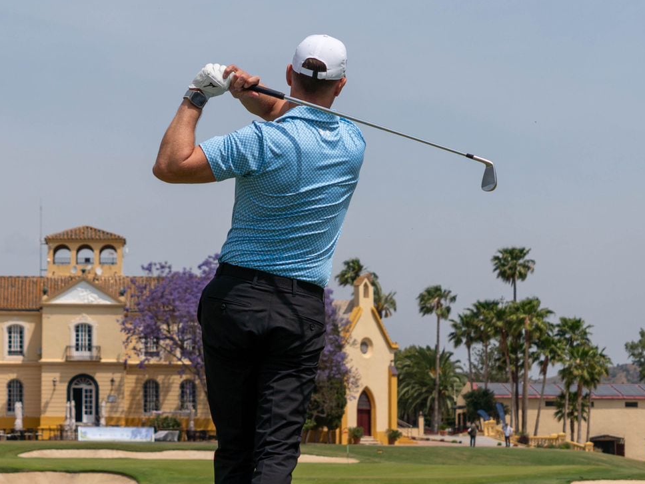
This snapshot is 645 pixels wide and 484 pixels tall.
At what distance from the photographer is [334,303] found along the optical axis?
7880 cm

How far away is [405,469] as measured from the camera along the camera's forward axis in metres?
56.4

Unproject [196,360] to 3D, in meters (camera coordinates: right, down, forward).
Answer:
(-6.31, 5.95, 69.57)

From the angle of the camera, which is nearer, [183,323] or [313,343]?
[313,343]

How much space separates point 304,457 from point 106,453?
8.95 m

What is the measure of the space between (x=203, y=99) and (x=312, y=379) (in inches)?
50.8

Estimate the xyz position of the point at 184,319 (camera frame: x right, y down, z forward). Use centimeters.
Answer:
(-681, 385, 6859)

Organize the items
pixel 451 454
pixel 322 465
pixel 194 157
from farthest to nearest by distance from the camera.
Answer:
pixel 451 454
pixel 322 465
pixel 194 157

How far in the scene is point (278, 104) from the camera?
20.6 ft

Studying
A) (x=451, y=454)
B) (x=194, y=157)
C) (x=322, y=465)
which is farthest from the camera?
(x=451, y=454)

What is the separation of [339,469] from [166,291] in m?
16.8

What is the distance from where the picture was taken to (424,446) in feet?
244

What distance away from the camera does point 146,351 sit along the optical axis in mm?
77476

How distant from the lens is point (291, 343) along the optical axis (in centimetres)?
588

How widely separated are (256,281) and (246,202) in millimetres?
352

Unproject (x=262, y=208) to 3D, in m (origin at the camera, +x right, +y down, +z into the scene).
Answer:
(-0.26, -0.14, 5.96)

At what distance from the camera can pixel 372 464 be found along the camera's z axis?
6015 centimetres

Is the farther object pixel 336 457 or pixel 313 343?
pixel 336 457

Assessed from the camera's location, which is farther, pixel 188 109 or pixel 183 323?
pixel 183 323

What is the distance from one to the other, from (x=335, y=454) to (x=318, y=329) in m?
58.3

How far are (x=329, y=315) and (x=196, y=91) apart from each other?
6874 centimetres

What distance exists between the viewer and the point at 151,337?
227 feet

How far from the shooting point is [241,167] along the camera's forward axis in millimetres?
5840
